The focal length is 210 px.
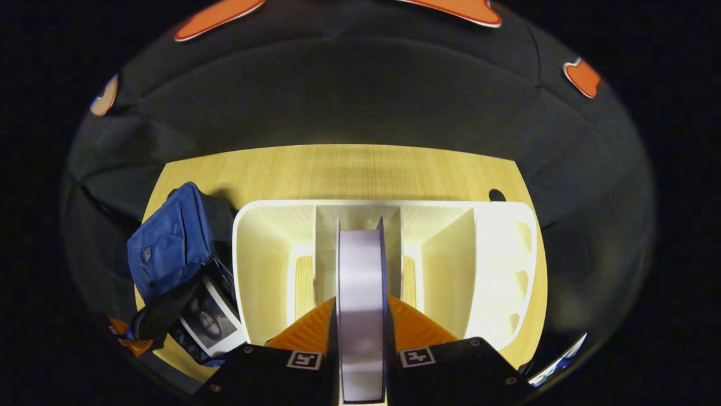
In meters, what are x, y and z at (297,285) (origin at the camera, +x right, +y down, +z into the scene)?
(-0.104, 0.155, 0.297)

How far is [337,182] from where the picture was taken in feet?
1.292

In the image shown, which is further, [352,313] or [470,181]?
[470,181]

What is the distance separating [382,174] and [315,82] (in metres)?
0.240

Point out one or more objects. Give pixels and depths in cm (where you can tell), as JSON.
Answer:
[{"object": "cream plastic bookshelf", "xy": [502, 260]}, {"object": "dark-covered book", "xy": [361, 298], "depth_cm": 11.6}]

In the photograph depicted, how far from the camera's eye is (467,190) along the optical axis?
0.414 m

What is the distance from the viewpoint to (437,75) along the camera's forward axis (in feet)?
0.751

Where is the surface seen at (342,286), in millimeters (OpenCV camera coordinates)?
(-12, 61, 120)

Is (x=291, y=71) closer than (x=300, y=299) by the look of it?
Yes

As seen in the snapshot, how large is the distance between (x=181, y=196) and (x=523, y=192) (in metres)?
0.818

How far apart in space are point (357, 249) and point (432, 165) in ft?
1.183

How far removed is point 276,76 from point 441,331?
35.1 centimetres

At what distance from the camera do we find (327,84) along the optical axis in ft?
0.812

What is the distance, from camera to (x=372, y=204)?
0.617 feet

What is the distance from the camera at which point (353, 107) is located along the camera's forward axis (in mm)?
304

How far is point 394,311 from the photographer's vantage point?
0.337 feet

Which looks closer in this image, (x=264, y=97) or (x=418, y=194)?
(x=264, y=97)

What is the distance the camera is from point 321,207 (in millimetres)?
188
